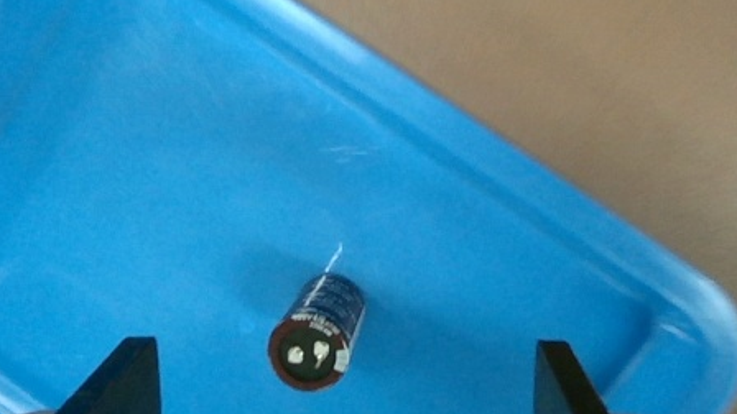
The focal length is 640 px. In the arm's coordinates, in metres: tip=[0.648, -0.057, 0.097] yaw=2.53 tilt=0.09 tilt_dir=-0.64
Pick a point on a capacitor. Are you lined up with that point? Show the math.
Capacitor: at (313, 337)
Where the gripper would land: (385, 262)
Offset right in the image ~ -0.021 m
Offset up in the image ~ -0.014 m
Image right, in the arm's axes = (cos(yaw), sin(yaw)) = (cos(2.53), sin(2.53)) = (-0.819, 0.574)
Image up, in the arm's axes = (-sin(yaw), cos(yaw)) = (-0.574, -0.819)
Move = offset right * image right + offset up * image up = -0.021 * (-0.819, 0.574) + (-0.014) * (-0.574, -0.819) = (0.025, -0.001) m
Goal = tip + move = (0.648, -0.057) + (0.025, -0.001) = (0.673, -0.058) m
Distance to move = sqrt(0.025**2 + (-0.001)**2) = 0.025 m
Lined up (within 0.02 m)? 0.025 >= 0.02, so no
